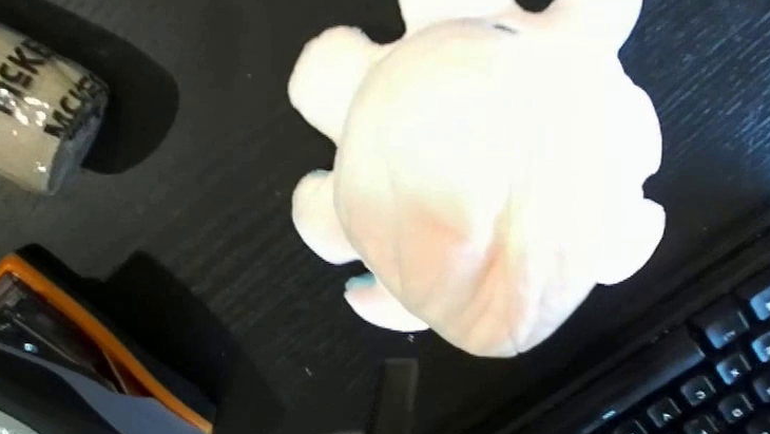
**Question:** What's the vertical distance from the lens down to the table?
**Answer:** 13.3 inches

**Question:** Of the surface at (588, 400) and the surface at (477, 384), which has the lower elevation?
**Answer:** The surface at (477, 384)

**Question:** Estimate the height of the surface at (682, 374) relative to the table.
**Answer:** 1.2 inches

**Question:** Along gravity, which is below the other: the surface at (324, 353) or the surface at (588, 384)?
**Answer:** The surface at (324, 353)

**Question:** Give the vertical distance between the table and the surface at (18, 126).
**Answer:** 1.8 inches

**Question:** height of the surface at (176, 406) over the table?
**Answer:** 1.0 inches

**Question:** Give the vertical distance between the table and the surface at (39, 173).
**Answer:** 1.6 inches

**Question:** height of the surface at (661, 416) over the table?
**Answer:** 1.4 inches

